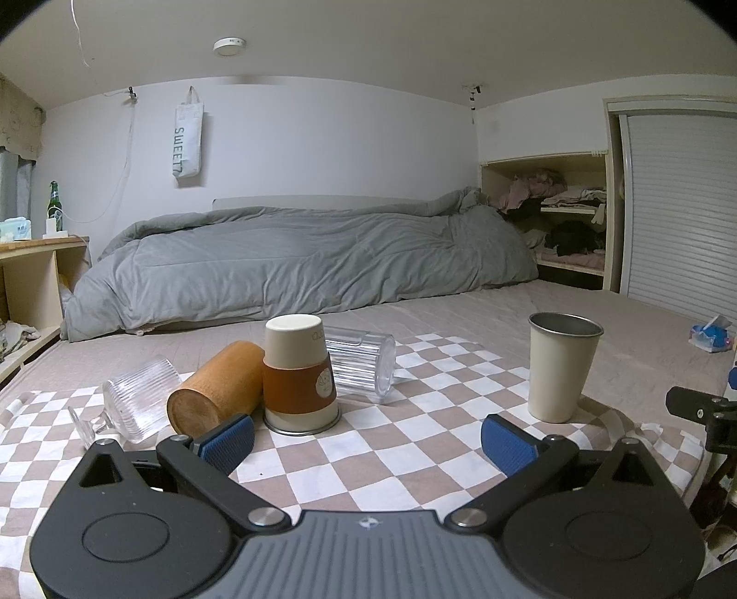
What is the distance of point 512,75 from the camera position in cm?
107.6

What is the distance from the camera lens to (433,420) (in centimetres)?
34.3

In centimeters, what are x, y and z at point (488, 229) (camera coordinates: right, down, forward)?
(54.7, -49.1, 145.5)

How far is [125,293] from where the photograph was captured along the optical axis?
0.82 meters

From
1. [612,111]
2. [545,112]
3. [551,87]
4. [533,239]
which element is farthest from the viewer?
[533,239]

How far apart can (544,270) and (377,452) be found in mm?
1588

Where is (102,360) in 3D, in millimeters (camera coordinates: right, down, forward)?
(-636, 56, 642)

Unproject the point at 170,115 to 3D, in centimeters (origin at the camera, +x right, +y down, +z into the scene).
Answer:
(-79.8, -89.4, 100.5)

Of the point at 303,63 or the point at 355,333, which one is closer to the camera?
the point at 355,333

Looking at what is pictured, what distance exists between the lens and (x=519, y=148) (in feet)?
4.63

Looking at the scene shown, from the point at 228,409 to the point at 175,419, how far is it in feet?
0.20

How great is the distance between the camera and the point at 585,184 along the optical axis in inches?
55.00

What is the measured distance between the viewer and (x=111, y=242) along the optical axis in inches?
38.60

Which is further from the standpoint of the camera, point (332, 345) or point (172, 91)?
point (172, 91)

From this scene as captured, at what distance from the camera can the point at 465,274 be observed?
1.29 m

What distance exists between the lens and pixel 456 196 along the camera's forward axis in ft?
5.29

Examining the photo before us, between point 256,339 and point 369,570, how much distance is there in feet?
2.77

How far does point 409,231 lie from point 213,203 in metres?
0.80

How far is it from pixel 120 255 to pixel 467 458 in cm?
112.1

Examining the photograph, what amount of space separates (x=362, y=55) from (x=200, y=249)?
96.9 centimetres

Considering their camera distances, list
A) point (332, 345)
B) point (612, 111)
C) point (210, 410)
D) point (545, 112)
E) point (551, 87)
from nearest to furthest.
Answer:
point (210, 410) → point (332, 345) → point (612, 111) → point (551, 87) → point (545, 112)

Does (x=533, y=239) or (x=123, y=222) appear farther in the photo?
(x=533, y=239)

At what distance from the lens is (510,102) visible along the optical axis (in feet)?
4.46
